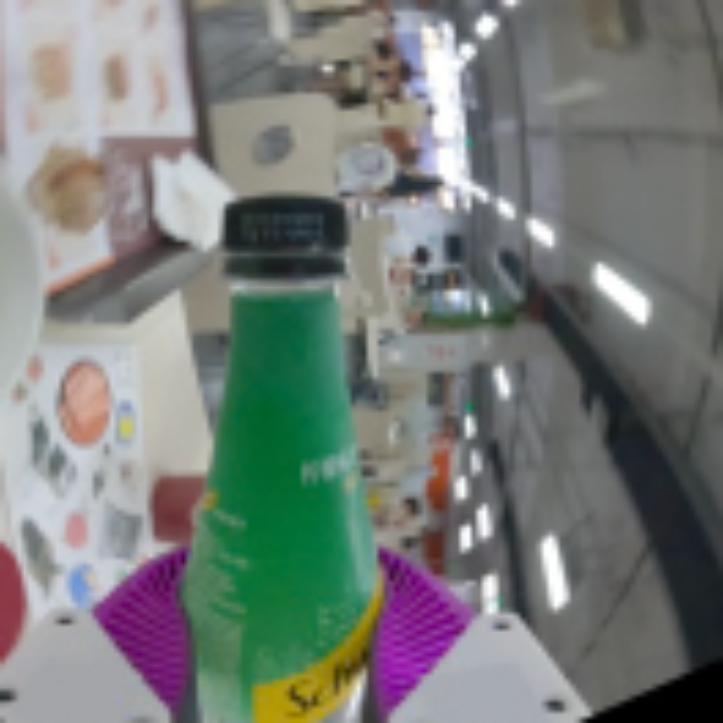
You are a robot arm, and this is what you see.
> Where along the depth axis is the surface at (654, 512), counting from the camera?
3.21 m
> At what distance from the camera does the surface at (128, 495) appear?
0.32 m
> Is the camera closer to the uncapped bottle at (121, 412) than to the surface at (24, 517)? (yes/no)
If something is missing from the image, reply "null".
null
